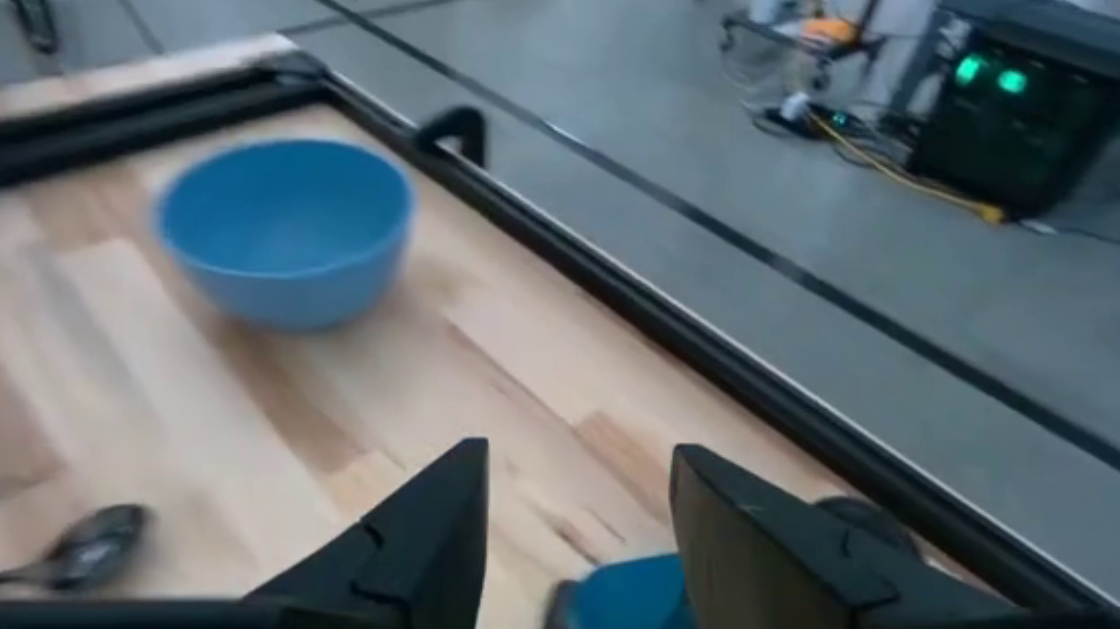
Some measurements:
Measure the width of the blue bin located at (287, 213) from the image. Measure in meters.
0.141 m.
